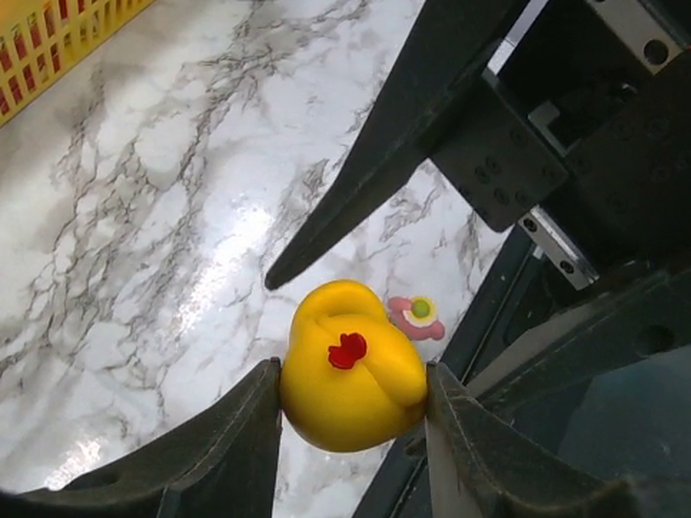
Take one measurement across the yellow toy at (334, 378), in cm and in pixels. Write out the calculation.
Actual span ≈ 3.4 cm
Edges: (286, 414), (399, 331)
Apparent span = √((399 - 286)² + (414 - 331)²) = 140 px
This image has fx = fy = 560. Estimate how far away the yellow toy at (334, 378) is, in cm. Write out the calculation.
Distance = focal length × actual span / apparent span = 560 × 3.4 / 140 = 13.6 cm
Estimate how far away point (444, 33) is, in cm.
13.7
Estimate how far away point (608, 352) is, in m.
0.148
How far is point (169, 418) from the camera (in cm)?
46.5
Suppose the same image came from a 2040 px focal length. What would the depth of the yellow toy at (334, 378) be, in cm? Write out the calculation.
Distance = focal length × actual span / apparent span = 2040 × 3.4 / 140 = 49.5 cm
